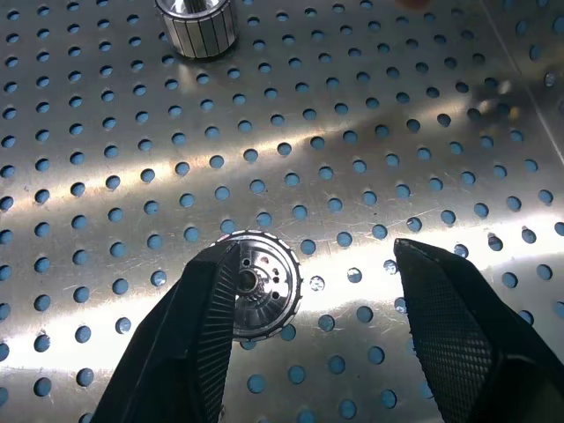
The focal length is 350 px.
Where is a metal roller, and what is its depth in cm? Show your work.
Pixel: (200, 26)
Endpoints: (166, 29), (236, 29)
Size in pixels = 236 - 166 = 70 px
Actual size ~ 4.0 cm
Depth = focal length * actual size / size in pixels = 350 * 4.0 / 70 = 20.0 cm
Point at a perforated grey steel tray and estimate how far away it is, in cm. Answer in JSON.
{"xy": [357, 125], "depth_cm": 19.4}
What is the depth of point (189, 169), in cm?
18.7
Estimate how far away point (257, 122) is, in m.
0.20
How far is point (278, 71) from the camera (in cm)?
20.7
